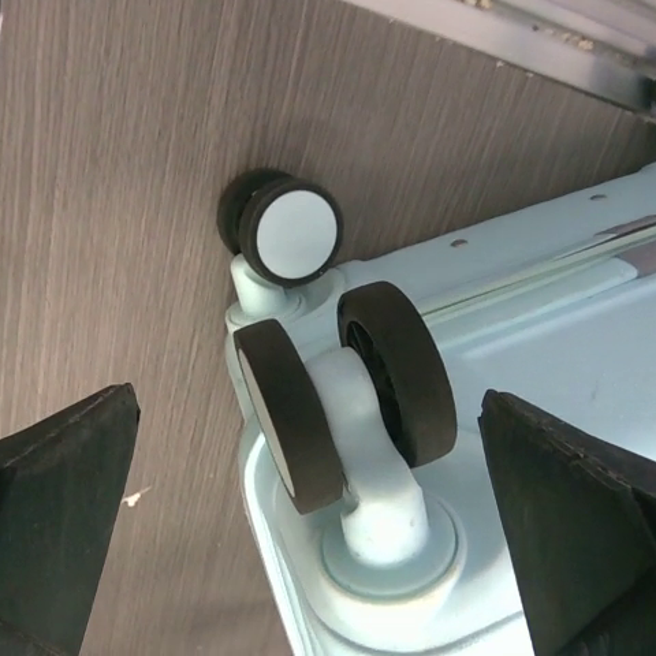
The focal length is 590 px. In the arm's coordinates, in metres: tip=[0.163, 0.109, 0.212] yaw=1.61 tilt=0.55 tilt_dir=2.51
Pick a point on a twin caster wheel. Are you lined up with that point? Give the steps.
Twin caster wheel: at (298, 390)
Spot straight below the gripper: (289, 379)
Error right in the picture ≈ 0.002 m
Error up in the picture ≈ -0.002 m
Picture right, in the arm's axes = (cos(yaw), sin(yaw)) = (cos(1.61), sin(1.61)) = (-0.039, 0.999)
Picture up, in the arm's axes = (-sin(yaw), cos(yaw)) = (-0.999, -0.039)
Move = error right · picture right + error up · picture up = 0.002 · (-0.039, 0.999) + (-0.002) · (-0.999, -0.039) = (0.002, 0.002) m
Target = tip + move = (0.163, 0.109) + (0.002, 0.002) = (0.165, 0.111) m
Length of the move = √(0.002² + 0.002²) = 0.003 m
Lined up (within 0.02 m)? 0.003 < 0.02, so yes
